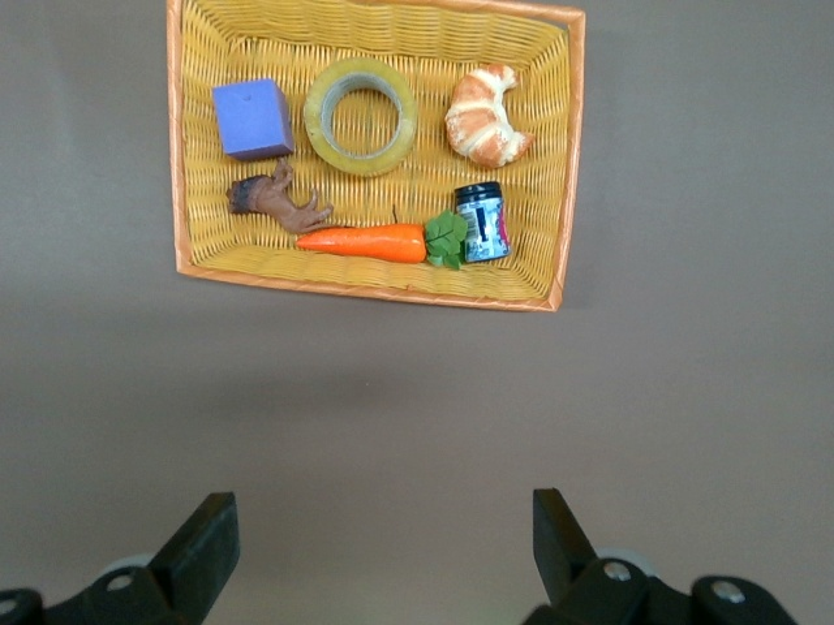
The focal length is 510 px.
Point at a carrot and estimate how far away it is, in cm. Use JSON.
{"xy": [398, 241], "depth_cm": 53.1}
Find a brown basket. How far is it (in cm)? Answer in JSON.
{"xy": [224, 42], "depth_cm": 51.6}
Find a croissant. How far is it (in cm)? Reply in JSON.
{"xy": [482, 136], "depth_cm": 50.8}
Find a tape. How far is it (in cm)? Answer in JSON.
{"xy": [352, 74], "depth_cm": 50.4}
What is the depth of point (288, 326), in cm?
57.4
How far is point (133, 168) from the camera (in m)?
0.556
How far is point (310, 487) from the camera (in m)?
0.600
